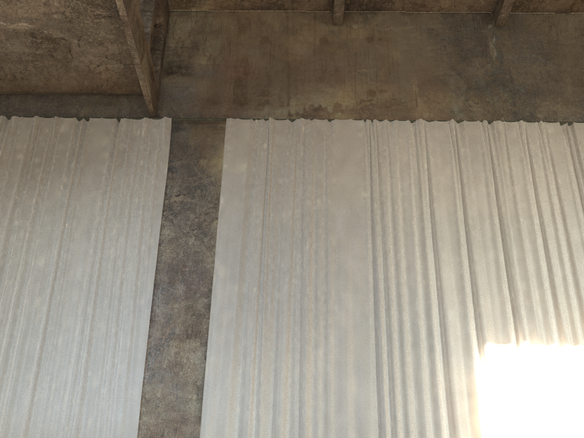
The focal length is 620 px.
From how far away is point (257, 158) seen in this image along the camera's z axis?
10991 mm

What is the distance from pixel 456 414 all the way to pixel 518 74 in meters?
6.86

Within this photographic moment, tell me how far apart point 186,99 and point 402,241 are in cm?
489

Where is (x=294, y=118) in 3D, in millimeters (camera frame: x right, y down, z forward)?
(35, -1811, 11697)

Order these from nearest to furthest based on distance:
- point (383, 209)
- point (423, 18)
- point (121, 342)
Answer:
point (121, 342), point (383, 209), point (423, 18)

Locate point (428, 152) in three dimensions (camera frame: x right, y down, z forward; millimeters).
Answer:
(2376, -1124, 11075)

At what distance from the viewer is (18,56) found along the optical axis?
441 inches

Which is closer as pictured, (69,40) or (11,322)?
(11,322)

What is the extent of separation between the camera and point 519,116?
463 inches

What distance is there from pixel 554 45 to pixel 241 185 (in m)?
6.84

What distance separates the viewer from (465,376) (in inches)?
353

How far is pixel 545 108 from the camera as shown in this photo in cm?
1185

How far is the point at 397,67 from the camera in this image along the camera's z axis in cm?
1236

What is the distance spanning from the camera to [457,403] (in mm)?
8698

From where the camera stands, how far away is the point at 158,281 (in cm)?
992

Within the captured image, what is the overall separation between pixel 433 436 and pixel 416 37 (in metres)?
7.84

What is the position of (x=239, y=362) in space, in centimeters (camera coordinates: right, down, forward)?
(-79, 215, 910)

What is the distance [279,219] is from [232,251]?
38.5 inches

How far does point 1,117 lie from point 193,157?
3533mm

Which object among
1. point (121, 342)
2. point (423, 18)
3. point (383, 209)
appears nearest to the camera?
point (121, 342)

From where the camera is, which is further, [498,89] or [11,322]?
[498,89]

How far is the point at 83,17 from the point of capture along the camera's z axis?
10484 mm

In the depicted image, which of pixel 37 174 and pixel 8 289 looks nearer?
pixel 8 289
